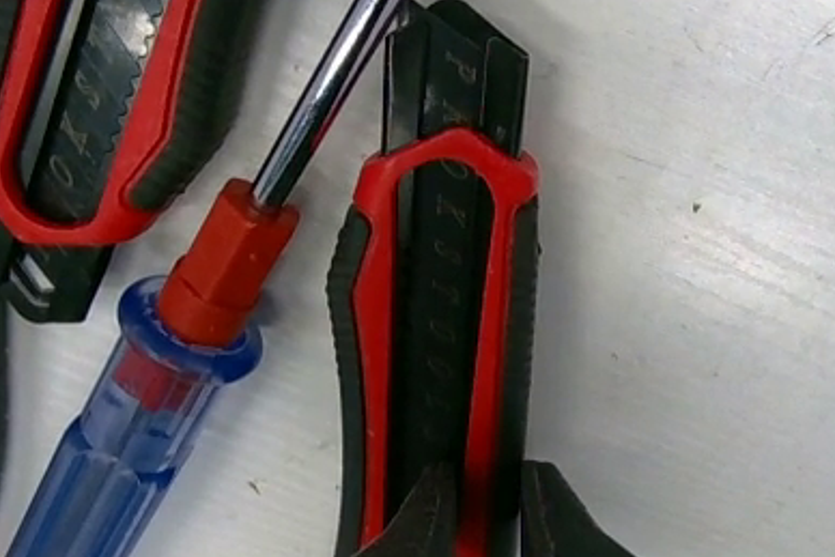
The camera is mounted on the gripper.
### From the camera's view, which side of the red-and-black utility knife at (435, 327) should I push, right or left, to slide it toward the blue-and-red screwdriver at (121, 433)?
right

### Which has fewer pixel columns between it and the image's left edge: the blue-and-red screwdriver at (121, 433) or the red-and-black utility knife at (435, 327)?
the blue-and-red screwdriver

